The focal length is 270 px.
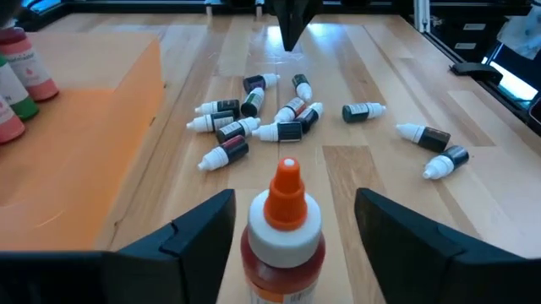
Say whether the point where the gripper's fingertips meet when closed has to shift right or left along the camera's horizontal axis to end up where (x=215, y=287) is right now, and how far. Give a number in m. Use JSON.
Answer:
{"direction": "left", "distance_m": 0.027}

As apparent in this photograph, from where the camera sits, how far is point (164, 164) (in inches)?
9.87

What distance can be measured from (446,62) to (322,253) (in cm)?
44.3

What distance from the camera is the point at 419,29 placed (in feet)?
1.722

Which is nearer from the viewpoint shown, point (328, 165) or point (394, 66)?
point (328, 165)

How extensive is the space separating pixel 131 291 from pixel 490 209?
0.862ft

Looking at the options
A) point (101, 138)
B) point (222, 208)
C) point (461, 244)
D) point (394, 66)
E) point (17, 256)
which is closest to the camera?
point (17, 256)

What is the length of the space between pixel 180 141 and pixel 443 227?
0.247 meters

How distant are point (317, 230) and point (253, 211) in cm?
2.3

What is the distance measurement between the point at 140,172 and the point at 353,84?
0.282m

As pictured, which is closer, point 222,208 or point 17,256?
point 17,256

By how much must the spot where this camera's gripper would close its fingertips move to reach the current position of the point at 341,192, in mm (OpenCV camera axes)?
(48, 13, 118)

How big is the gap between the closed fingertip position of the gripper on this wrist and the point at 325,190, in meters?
0.125

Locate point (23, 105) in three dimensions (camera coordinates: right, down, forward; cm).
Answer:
(-26.3, -5.2, 28.6)

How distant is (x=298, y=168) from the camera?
0.082m

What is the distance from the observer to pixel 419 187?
0.763 ft

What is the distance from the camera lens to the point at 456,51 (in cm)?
65.3

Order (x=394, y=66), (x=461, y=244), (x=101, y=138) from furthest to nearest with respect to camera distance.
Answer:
1. (x=394, y=66)
2. (x=101, y=138)
3. (x=461, y=244)

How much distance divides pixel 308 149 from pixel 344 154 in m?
0.035

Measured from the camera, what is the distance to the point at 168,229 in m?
0.071

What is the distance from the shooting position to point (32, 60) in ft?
0.976

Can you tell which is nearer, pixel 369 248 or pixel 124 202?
pixel 369 248

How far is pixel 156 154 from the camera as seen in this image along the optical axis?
10.25 inches

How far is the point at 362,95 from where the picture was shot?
345mm

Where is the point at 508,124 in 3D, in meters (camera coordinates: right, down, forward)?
(0.263, -0.034, 0.301)

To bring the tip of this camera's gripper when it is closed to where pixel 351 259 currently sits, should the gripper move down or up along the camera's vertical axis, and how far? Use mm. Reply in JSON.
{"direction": "down", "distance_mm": 52}

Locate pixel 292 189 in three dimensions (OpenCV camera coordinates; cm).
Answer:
(0.6, 1.1, 8.3)
